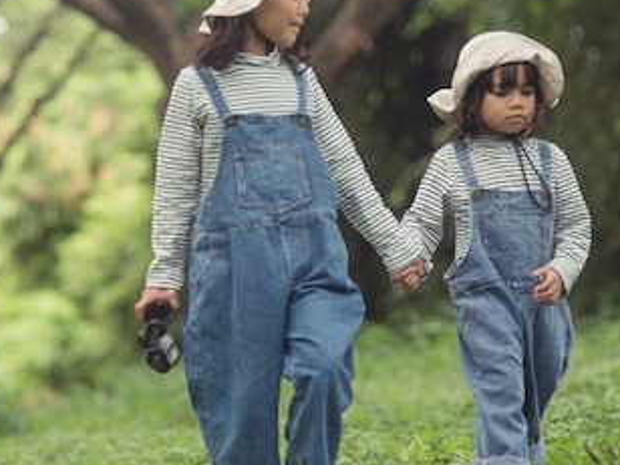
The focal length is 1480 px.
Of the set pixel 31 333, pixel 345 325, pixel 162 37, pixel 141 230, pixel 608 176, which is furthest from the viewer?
pixel 31 333

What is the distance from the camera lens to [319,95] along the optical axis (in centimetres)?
508

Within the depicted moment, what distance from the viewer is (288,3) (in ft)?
16.1

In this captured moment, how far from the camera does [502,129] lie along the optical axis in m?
5.29

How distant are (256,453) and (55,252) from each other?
1230 inches

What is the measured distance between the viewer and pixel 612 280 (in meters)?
16.5

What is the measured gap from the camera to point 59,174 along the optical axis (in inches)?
1222

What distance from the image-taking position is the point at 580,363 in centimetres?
1104

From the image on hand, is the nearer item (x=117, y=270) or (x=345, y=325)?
(x=345, y=325)

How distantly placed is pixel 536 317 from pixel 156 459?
3.13 m

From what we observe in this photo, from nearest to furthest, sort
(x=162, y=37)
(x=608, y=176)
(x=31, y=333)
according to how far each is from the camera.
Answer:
(x=162, y=37) < (x=608, y=176) < (x=31, y=333)

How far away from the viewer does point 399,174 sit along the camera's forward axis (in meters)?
18.4

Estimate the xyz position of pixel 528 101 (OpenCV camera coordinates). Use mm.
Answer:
(766, -462, 5266)

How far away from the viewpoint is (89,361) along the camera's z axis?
30167 mm

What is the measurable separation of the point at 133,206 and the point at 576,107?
12.7 meters

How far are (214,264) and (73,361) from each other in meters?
27.0

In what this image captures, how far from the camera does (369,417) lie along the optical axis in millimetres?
8618

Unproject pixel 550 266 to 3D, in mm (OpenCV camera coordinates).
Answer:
(826, 117, 5189)

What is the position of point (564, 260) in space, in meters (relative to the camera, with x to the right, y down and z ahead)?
(0.88, 0.10, 5.24)

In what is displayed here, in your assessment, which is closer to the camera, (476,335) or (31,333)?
(476,335)

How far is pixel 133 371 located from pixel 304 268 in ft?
43.8

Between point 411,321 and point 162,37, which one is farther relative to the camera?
point 411,321

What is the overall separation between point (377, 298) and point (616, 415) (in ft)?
39.0
